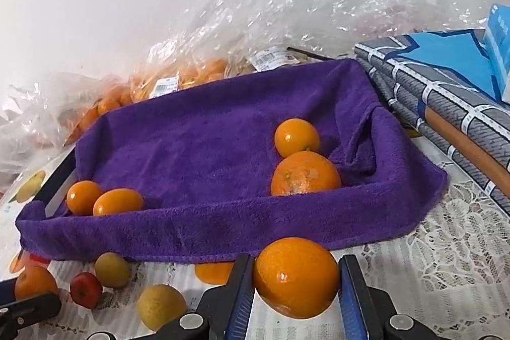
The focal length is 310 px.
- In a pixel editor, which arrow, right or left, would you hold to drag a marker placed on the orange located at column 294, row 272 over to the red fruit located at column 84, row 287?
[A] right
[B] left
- [B] left
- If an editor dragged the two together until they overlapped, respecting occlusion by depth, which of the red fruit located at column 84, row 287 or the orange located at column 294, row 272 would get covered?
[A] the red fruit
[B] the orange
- [A] the red fruit
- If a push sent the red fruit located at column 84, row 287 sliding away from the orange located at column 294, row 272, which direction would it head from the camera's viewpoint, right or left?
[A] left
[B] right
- [A] left
